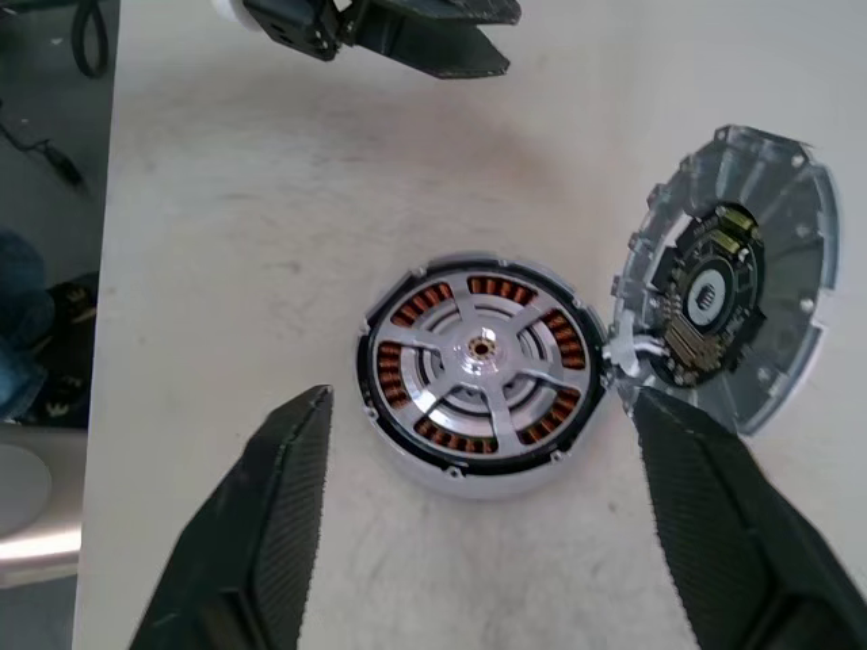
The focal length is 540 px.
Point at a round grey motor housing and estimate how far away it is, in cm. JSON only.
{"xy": [461, 480], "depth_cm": 17.1}
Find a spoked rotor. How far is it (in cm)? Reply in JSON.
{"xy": [478, 354], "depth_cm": 18.7}
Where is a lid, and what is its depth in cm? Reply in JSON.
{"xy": [725, 291], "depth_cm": 13.7}
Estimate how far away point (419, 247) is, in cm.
25.3
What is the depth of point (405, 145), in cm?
29.9
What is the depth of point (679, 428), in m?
0.088
